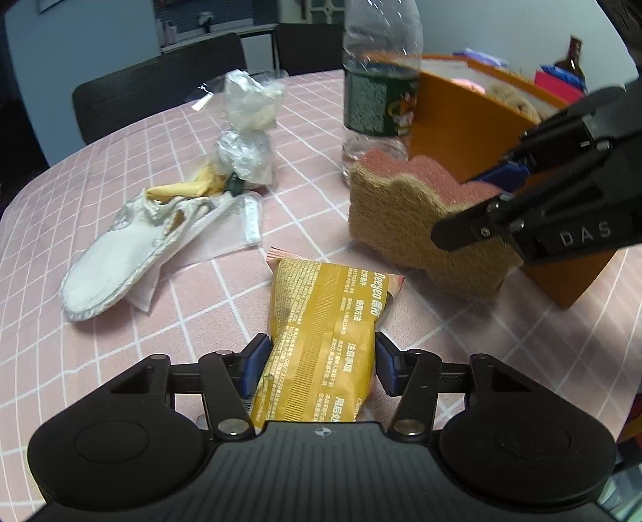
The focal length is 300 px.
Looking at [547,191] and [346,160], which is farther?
[346,160]

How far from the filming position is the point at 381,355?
0.116 meters

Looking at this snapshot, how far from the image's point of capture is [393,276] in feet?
0.543

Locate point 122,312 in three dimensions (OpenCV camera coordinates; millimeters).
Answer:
(-152, 34, 188)

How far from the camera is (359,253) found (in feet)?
0.728

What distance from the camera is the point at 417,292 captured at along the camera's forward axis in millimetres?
199

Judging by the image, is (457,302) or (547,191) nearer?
(547,191)

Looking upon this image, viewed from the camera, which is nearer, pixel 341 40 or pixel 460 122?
pixel 460 122

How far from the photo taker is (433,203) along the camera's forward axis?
0.149 meters

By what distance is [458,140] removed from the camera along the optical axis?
0.692ft

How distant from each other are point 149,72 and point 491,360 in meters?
0.712

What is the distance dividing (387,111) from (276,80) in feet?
0.314

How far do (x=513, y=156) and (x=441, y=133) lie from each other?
0.097m

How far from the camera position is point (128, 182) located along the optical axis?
0.304 meters

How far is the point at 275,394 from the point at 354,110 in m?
0.207

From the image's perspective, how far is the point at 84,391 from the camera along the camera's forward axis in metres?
0.144

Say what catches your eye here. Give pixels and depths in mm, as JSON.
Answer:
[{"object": "yellow packet", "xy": [329, 321], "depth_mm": 130}, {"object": "white slipper", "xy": [116, 261], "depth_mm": 195}]

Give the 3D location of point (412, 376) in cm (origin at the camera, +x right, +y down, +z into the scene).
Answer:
(2.6, 3.2, 8.2)
